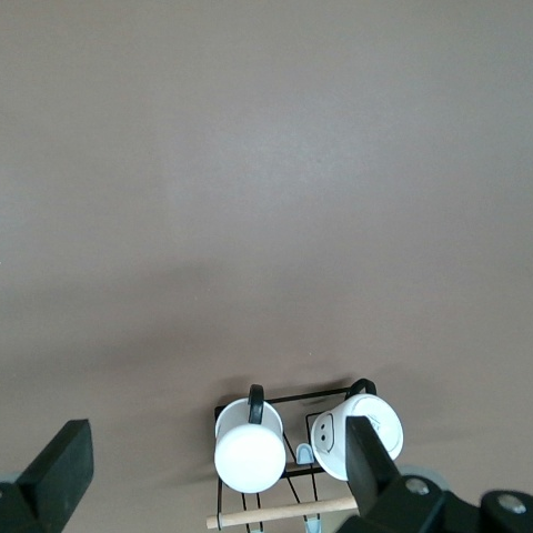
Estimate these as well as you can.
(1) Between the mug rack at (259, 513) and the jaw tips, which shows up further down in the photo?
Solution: the mug rack at (259, 513)
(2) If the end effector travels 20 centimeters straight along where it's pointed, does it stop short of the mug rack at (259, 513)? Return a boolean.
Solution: true
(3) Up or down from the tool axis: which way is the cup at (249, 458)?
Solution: down
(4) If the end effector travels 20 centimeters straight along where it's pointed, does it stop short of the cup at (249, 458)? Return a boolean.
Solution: true
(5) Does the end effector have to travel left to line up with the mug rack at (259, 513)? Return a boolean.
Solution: false
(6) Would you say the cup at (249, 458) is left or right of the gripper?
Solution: right
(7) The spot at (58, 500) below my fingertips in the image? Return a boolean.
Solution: true
